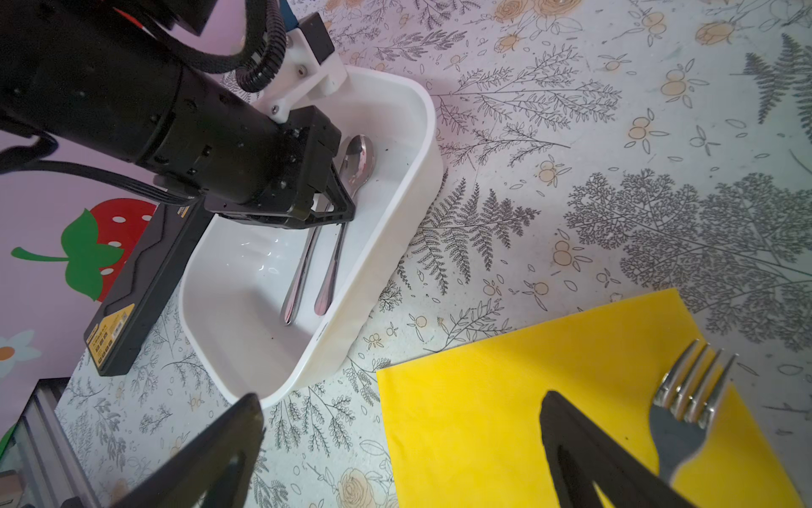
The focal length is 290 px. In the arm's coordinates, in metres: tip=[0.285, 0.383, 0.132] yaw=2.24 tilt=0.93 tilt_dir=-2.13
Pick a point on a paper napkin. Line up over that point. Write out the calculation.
Paper napkin: at (475, 418)
Spot straight below the gripper: (468, 389)
Error right in the image ≈ 0.003 m
Error up in the image ≈ -0.016 m
Image right, in the arm's axes = (cos(yaw), sin(yaw)) = (cos(2.24), sin(2.24)) = (-0.620, 0.784)
Image up, in the arm's axes = (-sin(yaw), cos(yaw)) = (-0.784, -0.620)
Move = error right × image right + error up × image up = 0.003 × (-0.620, 0.784) + (-0.016) × (-0.784, -0.620) = (0.011, 0.012) m
Target = tip + move = (0.285, 0.383) + (0.011, 0.012) = (0.296, 0.395) m
Distance to move = √(0.011² + 0.012²) = 0.016 m
Lined up before the move (within 0.02 m)? 0.016 < 0.02, so yes
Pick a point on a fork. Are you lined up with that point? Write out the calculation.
Fork: at (677, 434)
Spot straight below the gripper: (468, 389)
Error right in the image ≈ 0.106 m
Error up in the image ≈ -0.018 m
Image right, in the arm's axes = (cos(yaw), sin(yaw)) = (cos(2.24), sin(2.24)) = (-0.620, 0.784)
Image up, in the arm's axes = (-sin(yaw), cos(yaw)) = (-0.784, -0.620)
Move = error right × image right + error up × image up = 0.106 × (-0.620, 0.784) + (-0.018) × (-0.784, -0.620) = (-0.052, 0.094) m
Target = tip + move = (0.285, 0.383) + (-0.052, 0.094) = (0.233, 0.477) m
Distance to move = √((-0.052)² + 0.094²) = 0.107 m
Lined up (within 0.02 m)? 0.107 ≥ 0.02, so no
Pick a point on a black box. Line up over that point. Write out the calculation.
Black box: at (131, 286)
Spot straight below the gripper: (468, 389)
Error right in the image ≈ -0.405 m
Error up in the image ≈ 0.105 m
Image right, in the arm's axes = (cos(yaw), sin(yaw)) = (cos(2.24), sin(2.24)) = (-0.620, 0.784)
Image up, in the arm's axes = (-sin(yaw), cos(yaw)) = (-0.784, -0.620)
Move = error right × image right + error up × image up = -0.405 × (-0.620, 0.784) + 0.105 × (-0.784, -0.620) = (0.169, -0.383) m
Target = tip + move = (0.285, 0.383) + (0.169, -0.383) = (0.454, 0.000) m
Distance to move = √(0.169² + (-0.383)²) = 0.419 m
Lined up before the move (within 0.02 m)? 0.419 ≥ 0.02, so no
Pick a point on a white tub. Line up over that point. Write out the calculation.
White tub: at (424, 145)
Spot straight below the gripper: (468, 389)
Error right in the image ≈ -0.001 m
Error up in the image ≈ 0.139 m
Image right, in the arm's axes = (cos(yaw), sin(yaw)) = (cos(2.24), sin(2.24)) = (-0.620, 0.784)
Image up, in the arm's axes = (-sin(yaw), cos(yaw)) = (-0.784, -0.620)
Move = error right × image right + error up × image up = -0.001 × (-0.620, 0.784) + 0.139 × (-0.784, -0.620) = (-0.108, -0.087) m
Target = tip + move = (0.285, 0.383) + (-0.108, -0.087) = (0.177, 0.296) m
Distance to move = √((-0.108)² + (-0.087)²) = 0.139 m
Lined up before the move (within 0.02 m)? 0.139 ≥ 0.02, so no
